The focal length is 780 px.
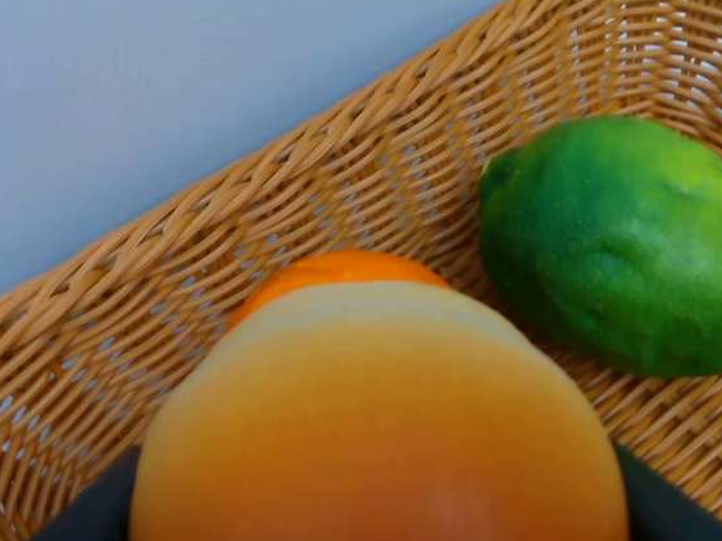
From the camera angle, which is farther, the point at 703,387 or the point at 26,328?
the point at 703,387

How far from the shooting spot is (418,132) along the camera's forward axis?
0.707 ft

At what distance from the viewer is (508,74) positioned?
0.228 m

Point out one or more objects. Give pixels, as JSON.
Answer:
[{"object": "red-orange bun", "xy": [376, 437]}]

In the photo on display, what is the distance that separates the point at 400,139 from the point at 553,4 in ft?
0.199

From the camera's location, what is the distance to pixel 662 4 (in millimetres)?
246

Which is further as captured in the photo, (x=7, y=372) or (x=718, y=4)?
(x=718, y=4)

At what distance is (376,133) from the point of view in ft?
0.683

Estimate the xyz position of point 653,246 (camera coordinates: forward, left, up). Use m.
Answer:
(0.176, -0.065, 0.005)

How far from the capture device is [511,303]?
210 mm

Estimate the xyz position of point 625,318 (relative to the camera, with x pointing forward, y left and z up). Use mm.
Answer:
(182, -61, -11)

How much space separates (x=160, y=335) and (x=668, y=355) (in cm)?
12.3

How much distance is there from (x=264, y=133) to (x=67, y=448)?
4.50 inches

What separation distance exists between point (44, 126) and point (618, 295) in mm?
152

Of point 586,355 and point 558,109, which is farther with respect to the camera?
point 558,109

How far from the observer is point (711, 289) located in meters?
0.175

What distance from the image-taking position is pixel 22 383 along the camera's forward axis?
0.179 meters

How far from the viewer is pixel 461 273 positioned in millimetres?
240
